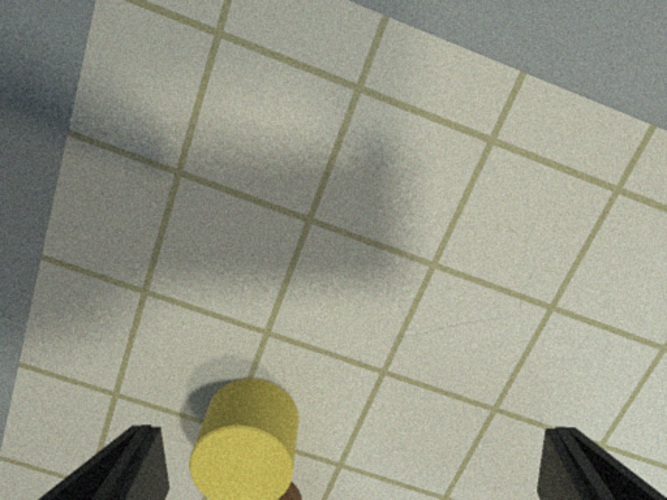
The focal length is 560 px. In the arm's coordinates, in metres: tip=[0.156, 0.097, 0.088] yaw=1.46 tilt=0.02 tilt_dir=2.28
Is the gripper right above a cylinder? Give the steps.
Cylinder: at (246, 443)
Spot straight below the gripper: (346, 254)
Gap right in the picture: about -0.035 m
Gap up in the picture: about -0.057 m
Picture right, in the arm's axes = (cos(yaw), sin(yaw)) = (cos(1.46), sin(1.46)) = (0.111, 0.994)
Picture up, in the arm's axes = (-sin(yaw), cos(yaw)) = (-0.994, 0.111)
Move = gap right * picture right + gap up * picture up = -0.035 * (0.111, 0.994) + (-0.057) * (-0.994, 0.111) = (0.053, -0.041) m
Goal = tip + move = (0.156, 0.097) + (0.053, -0.041) = (0.209, 0.056) m
Length of the move = sqrt(0.053^2 + (-0.041)^2) = 0.067 m
Lined up (within 0.02 m)? 0.067 >= 0.02, so no
